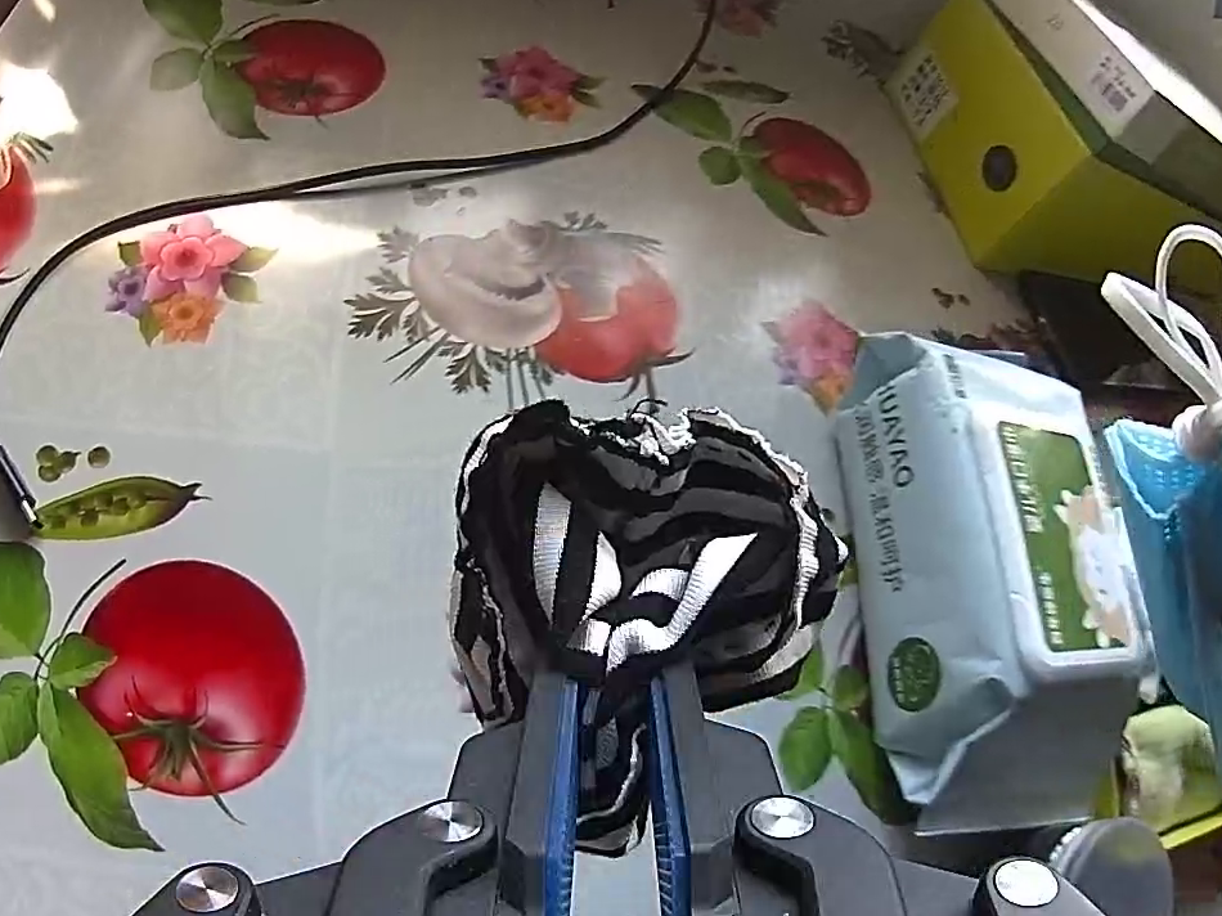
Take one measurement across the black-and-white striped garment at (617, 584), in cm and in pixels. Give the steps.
True size ≈ 6.0 cm
Edge pixels: (475, 443), (739, 704)
Apparent size = √((739 - 475)² + (704 - 443)²) = 371 px
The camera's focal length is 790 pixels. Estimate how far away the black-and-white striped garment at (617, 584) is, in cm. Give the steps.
Distance = focal length · true size / apparent size = 790 · 6.0 / 371 = 12.8 cm
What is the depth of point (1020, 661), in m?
0.205
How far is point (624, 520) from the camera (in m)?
0.119
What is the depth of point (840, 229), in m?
0.356
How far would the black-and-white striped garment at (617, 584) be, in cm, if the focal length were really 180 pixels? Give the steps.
Distance = focal length · true size / apparent size = 180 · 6.0 / 371 = 2.9 cm
